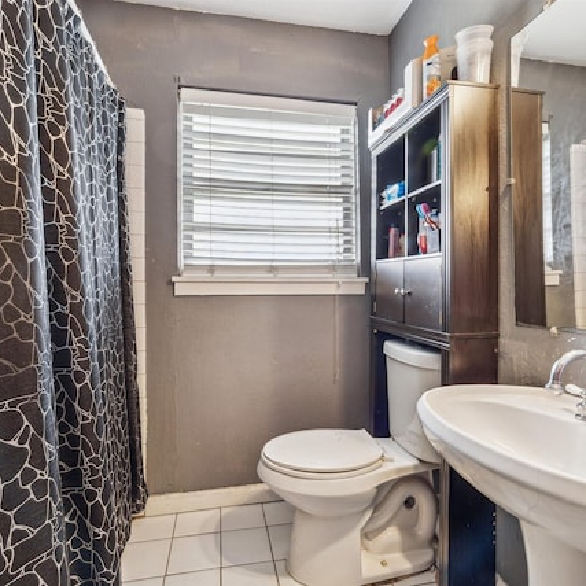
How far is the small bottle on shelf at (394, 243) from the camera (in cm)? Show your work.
Opposite edges: (393, 225), (393, 257)
Actual size ~ 14.0 cm
Apparent size = 257 - 225 = 32 px
Focal length ~ 360 px
Depth = focal length * actual size / apparent size = 360 * 14.0 / 32 = 157.5 cm
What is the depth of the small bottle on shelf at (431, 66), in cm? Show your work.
Opposite edges: (430, 35), (431, 95)
Actual size ~ 20.0 cm
Apparent size = sqrt((431 - 430)**2 + (95 - 35)**2) = 60 px
Depth = focal length * actual size / apparent size = 360 * 20.0 / 60 = 120.0 cm
